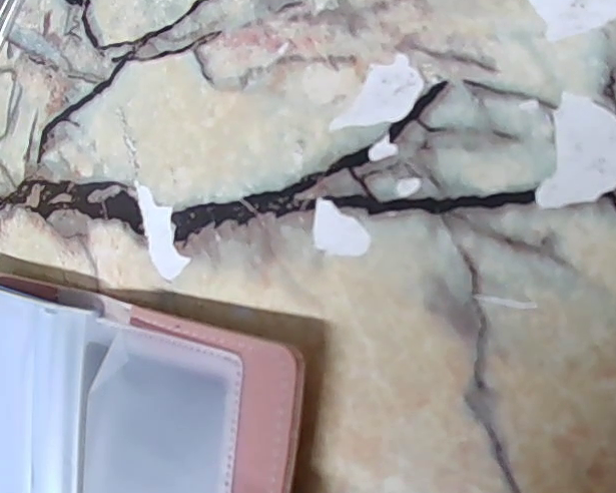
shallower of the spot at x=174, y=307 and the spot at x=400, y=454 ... The spot at x=400, y=454.
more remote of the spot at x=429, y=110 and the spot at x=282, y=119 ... The spot at x=282, y=119.
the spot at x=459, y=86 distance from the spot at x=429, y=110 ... 8 millimeters.
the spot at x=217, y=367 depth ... 147 millimeters.
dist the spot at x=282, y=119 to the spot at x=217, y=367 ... 58 millimeters.
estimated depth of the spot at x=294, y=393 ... 135 millimeters.
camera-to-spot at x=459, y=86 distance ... 128 millimeters.
